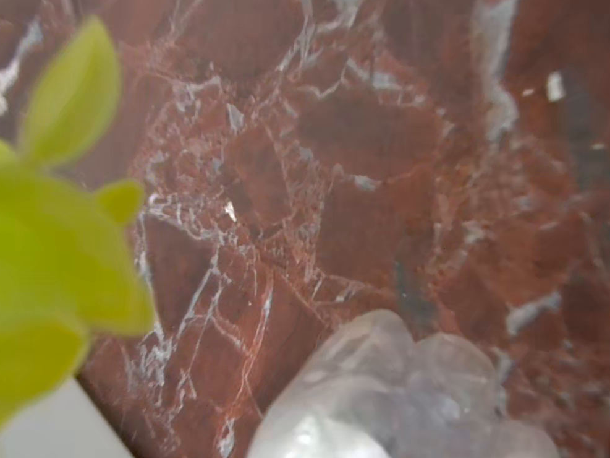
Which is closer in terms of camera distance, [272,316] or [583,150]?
[583,150]

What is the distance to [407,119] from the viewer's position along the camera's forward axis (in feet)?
0.366

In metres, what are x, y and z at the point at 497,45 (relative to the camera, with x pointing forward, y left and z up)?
(0.099, -0.045, 0.040)

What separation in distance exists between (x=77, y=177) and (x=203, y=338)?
0.309ft

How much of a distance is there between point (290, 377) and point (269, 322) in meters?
0.019

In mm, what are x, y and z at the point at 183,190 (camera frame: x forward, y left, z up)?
(160, 44, 12)

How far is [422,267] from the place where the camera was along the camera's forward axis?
111 mm

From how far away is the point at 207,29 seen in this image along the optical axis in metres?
0.148

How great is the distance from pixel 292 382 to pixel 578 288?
0.090 meters

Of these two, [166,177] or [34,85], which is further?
[34,85]

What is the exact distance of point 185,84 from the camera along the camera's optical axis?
0.156m

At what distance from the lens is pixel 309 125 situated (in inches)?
5.05

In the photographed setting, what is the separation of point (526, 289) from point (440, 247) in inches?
0.91

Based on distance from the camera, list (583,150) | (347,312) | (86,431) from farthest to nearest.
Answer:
(86,431), (347,312), (583,150)

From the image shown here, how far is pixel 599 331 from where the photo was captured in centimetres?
8.8

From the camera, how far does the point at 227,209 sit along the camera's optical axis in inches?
5.87

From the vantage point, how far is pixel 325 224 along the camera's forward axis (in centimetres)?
12.7

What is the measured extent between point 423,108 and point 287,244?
56 mm

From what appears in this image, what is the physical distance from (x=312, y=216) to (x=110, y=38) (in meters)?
0.111

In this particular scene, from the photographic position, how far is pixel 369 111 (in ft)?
0.386

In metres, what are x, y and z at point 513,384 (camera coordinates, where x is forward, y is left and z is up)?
(0.099, -0.053, -0.037)

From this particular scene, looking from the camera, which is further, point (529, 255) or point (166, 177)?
point (166, 177)

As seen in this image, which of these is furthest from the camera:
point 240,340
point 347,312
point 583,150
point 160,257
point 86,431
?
point 86,431
